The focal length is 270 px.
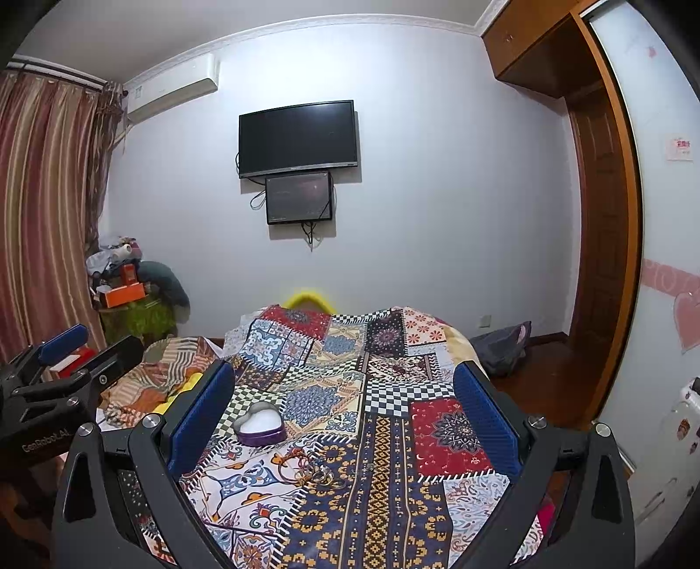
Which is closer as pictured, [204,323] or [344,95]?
[344,95]

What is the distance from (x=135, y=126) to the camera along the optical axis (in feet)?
4.716

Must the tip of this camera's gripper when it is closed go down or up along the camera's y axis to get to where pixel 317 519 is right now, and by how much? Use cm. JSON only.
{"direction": "down", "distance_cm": 21.9}

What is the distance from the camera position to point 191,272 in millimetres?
1699

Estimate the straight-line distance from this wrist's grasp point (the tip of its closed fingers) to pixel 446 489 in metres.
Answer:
0.298

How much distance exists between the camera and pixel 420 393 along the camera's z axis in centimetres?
51.7

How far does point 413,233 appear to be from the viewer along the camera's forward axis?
158.5 centimetres

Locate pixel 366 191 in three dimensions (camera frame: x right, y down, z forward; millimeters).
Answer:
(152, -587, 1539)

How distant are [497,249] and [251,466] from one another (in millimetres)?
1793

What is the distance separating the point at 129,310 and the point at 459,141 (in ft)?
7.650

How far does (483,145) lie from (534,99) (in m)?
0.767

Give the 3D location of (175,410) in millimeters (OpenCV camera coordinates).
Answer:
(-55, 40, 71)

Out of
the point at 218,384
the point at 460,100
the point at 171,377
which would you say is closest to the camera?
the point at 218,384

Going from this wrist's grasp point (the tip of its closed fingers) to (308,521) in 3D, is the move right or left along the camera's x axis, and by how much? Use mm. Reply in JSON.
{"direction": "left", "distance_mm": 37}

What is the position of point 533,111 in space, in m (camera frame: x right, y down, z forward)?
(1.448, -1.338, 1.302)

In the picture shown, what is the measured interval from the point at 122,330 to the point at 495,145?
9.045 feet

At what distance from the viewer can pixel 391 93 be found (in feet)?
4.502

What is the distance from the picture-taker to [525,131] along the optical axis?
4.444ft

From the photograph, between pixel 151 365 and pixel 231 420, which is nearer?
pixel 231 420

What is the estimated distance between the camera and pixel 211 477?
1.045 feet

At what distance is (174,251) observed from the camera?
166.9 centimetres

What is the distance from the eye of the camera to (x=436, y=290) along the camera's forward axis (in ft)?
5.471

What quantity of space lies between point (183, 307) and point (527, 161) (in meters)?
2.716

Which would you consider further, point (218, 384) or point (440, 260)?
point (440, 260)

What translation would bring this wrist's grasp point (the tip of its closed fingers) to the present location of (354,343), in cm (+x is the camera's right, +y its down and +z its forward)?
(4.5, 15.2, 79.8)

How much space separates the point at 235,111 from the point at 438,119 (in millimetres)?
1336

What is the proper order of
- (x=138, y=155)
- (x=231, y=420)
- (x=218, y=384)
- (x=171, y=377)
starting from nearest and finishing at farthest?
(x=218, y=384), (x=231, y=420), (x=171, y=377), (x=138, y=155)
